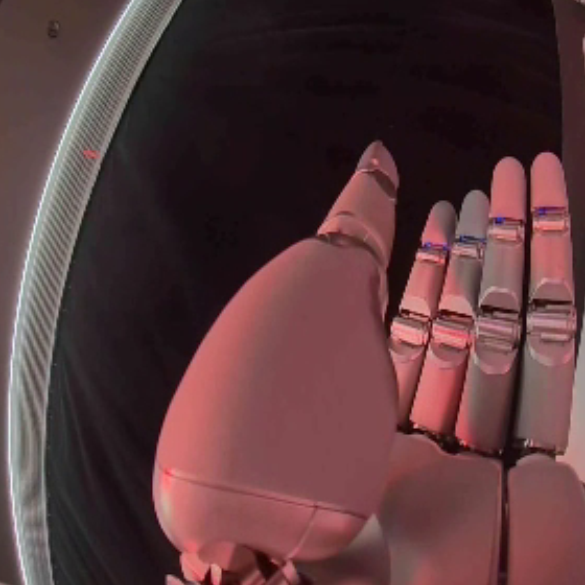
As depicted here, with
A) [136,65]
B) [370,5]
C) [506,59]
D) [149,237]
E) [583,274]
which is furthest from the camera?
[136,65]

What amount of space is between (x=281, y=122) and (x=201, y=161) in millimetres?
254

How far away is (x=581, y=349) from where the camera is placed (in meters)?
0.15

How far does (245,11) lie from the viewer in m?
0.85

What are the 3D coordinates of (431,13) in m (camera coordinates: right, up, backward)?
(0.338, 0.592, -0.539)

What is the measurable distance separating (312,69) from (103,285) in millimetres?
864

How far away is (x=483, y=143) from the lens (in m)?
0.45

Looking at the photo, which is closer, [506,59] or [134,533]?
[506,59]

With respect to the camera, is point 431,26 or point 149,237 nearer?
point 431,26

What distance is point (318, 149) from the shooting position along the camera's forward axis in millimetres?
608

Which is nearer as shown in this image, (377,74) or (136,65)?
(377,74)

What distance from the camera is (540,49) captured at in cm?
40.0

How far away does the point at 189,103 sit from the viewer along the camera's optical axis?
860mm

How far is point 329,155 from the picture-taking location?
59.3 cm

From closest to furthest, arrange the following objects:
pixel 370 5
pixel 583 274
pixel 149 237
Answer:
pixel 583 274
pixel 370 5
pixel 149 237

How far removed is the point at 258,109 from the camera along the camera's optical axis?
2.332 ft

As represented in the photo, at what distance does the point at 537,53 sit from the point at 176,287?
1030 millimetres

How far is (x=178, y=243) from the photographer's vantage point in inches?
29.51

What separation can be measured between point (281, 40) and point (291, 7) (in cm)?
14.0

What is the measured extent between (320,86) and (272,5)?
0.44 m

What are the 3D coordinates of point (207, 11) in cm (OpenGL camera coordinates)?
(-41.5, 93.8, -97.4)

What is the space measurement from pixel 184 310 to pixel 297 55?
2.048 feet

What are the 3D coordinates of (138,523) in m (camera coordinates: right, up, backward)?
(-0.473, -0.535, -0.692)
